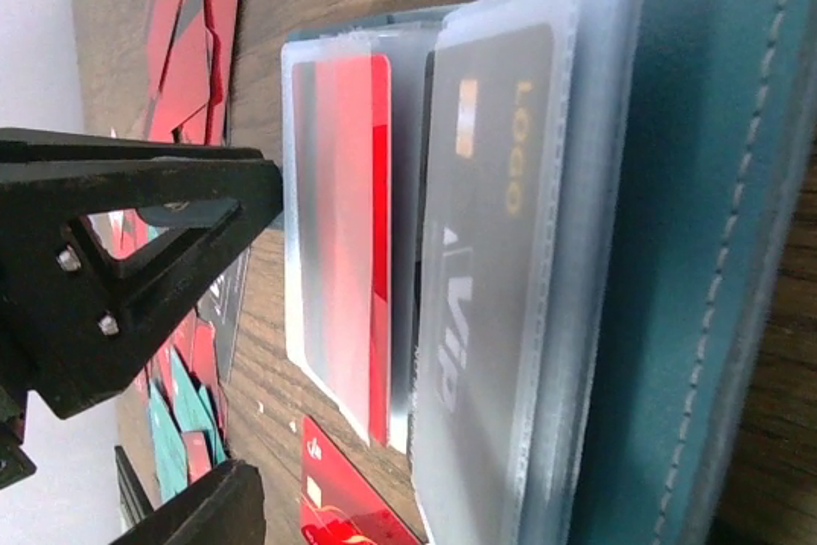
how far to the red card at (352, 530) from gripper tips in each direction
(Unit: millimetres) Roughly is fine. Use a full sentence. Answer: In the end effector's own frame, reaching the red card at (352, 530) takes a move of 25 millimetres left, 82 millimetres down and 67 millimetres forward.
